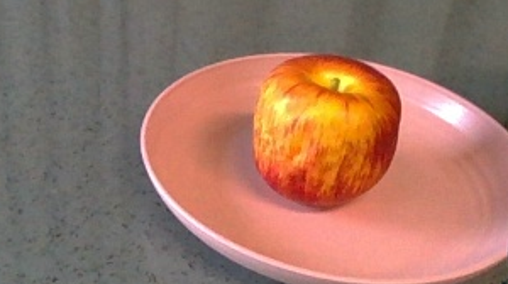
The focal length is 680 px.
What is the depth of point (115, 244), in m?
0.316
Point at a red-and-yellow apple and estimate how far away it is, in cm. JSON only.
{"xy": [327, 125], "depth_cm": 29.8}
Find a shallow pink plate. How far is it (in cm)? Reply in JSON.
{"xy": [459, 215], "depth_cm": 33.0}
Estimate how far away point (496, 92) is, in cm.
45.2
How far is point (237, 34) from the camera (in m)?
0.530
